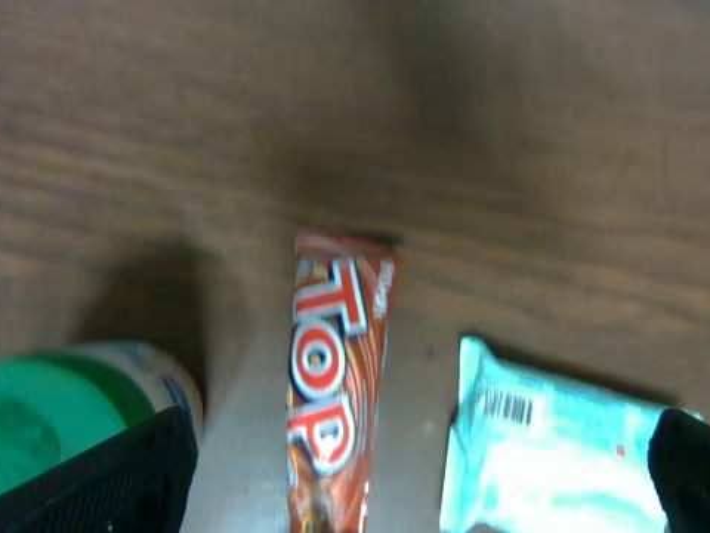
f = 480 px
To make the teal packet seen at (549, 434)'s bounding box enclose the green-lidded bottle seen at (36, 406) as well, do you extend it on the left or right side?
Left.

Which way would a fan aimed from the green-lidded bottle seen at (36, 406) at the teal packet seen at (549, 434) push the air, right or left as seen by the camera?
Right.

Raising the minimum range of a depth filter until one of the green-lidded bottle seen at (36, 406) or the teal packet seen at (549, 434) is dropped, which goes first?
The green-lidded bottle.

With a depth crop keeping only points farther than some threshold, which of the green-lidded bottle seen at (36, 406) or the teal packet seen at (549, 434) could be kept while the other is removed?
The teal packet.

